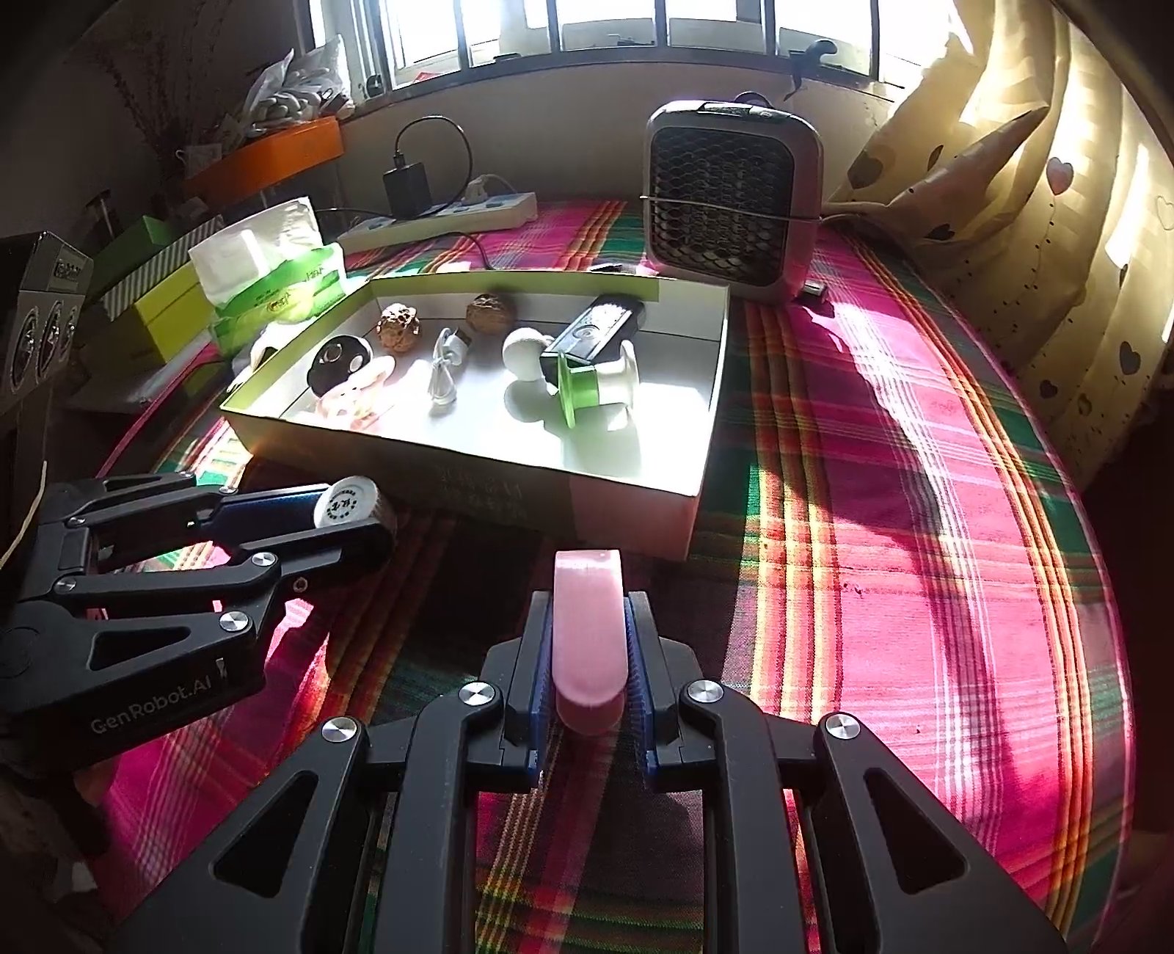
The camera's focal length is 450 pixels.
Input: If a banner gradually covered the image from the bottom up, which of the black remote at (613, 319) or the slim pink tube would be hidden first?
Options: the black remote | the slim pink tube
Output: the slim pink tube
Input: Towing the slim pink tube and the black remote away from the lens together, is the black remote the trailing one?
Options: no | yes
Output: no
